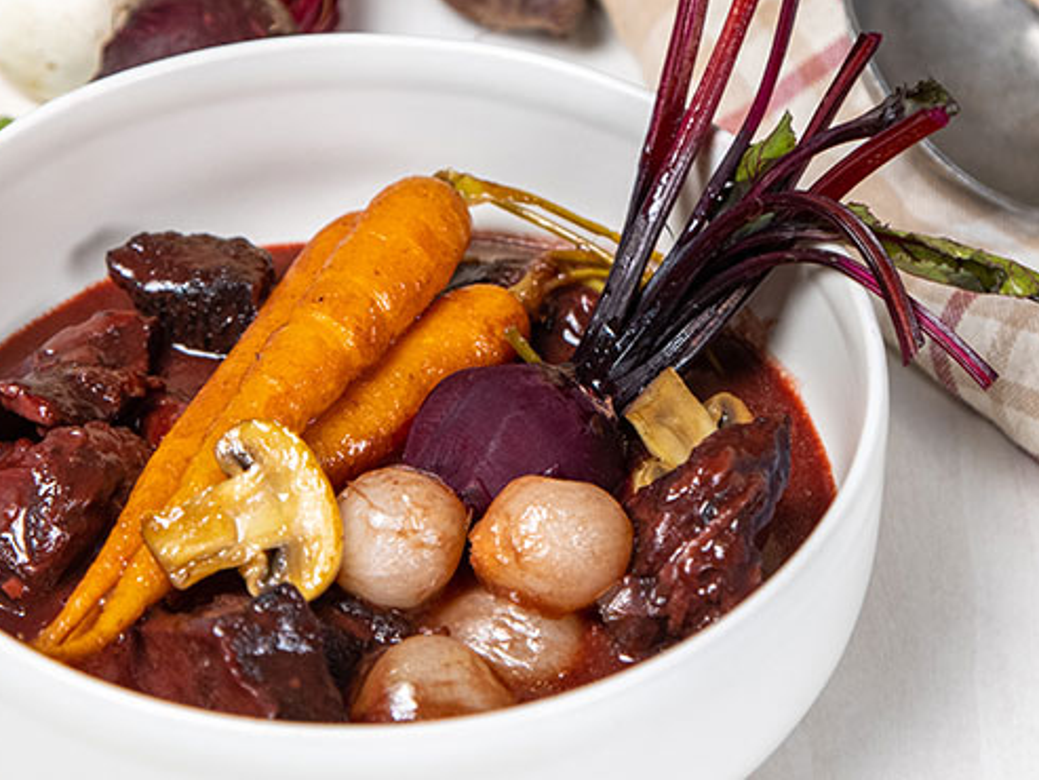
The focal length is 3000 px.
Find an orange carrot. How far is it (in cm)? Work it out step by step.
Location: (285, 380)
Endpoints: (49, 650), (449, 186)
Size in pixels = sqrt((449 - 49)**2 + (650 - 186)**2) = 613 px
True size ~ 10.8 cm
Distance = focal length * true size / size in pixels = 3000 * 10.8 / 613 = 52.9 cm
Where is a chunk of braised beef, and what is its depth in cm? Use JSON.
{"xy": [24, 517], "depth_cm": 50.0}
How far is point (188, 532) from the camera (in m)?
0.490
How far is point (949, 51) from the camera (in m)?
0.664
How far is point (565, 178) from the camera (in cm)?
59.3
